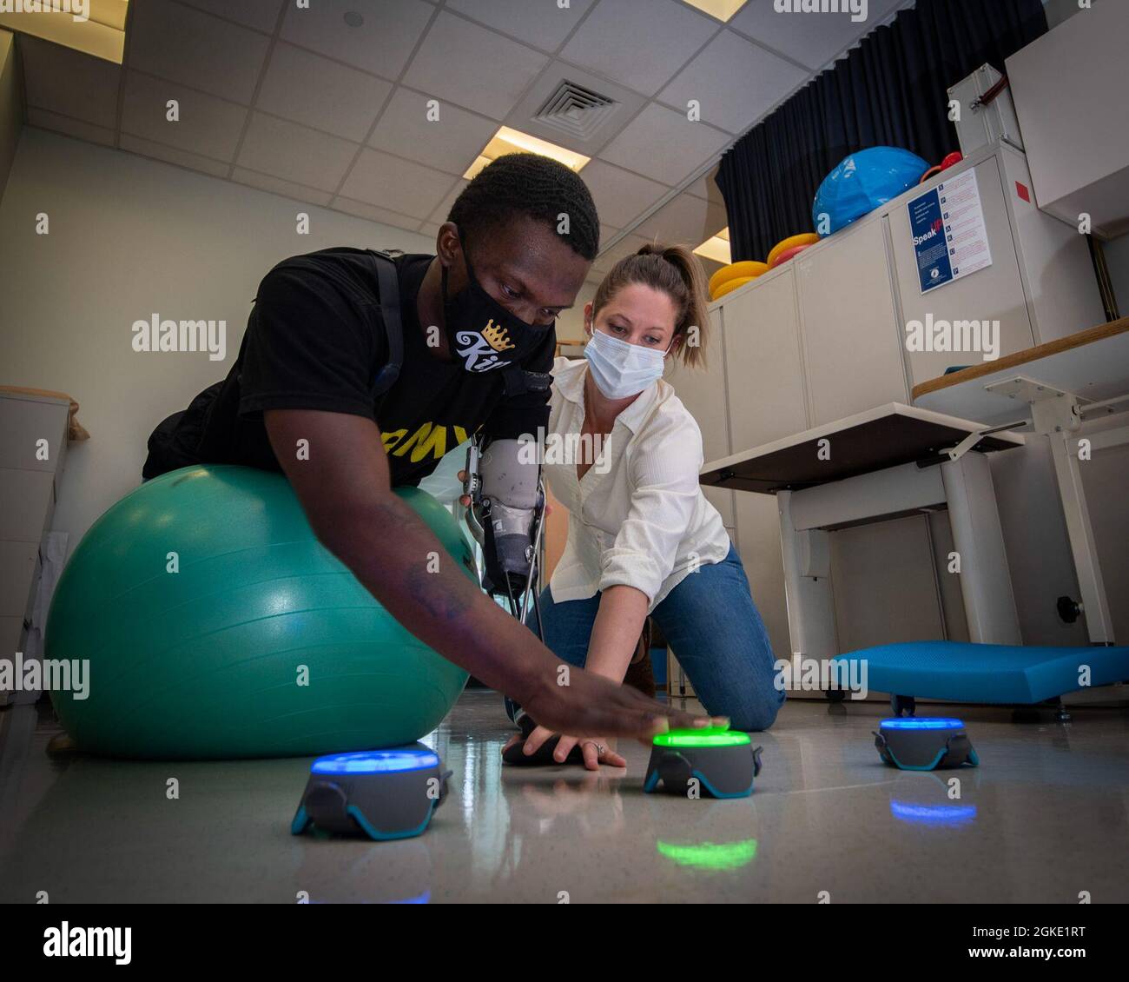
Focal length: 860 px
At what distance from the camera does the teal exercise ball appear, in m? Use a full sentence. The camera sees the teal exercise ball at a depth of 1.19 m.
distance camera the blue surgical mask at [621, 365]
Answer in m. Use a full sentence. The camera sees the blue surgical mask at [621, 365] at a depth of 1.51 m.
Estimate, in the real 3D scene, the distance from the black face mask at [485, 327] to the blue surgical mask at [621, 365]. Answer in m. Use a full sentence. In the real scene, the black face mask at [485, 327] and the blue surgical mask at [621, 365] are separated by 0.48 m, point to point.
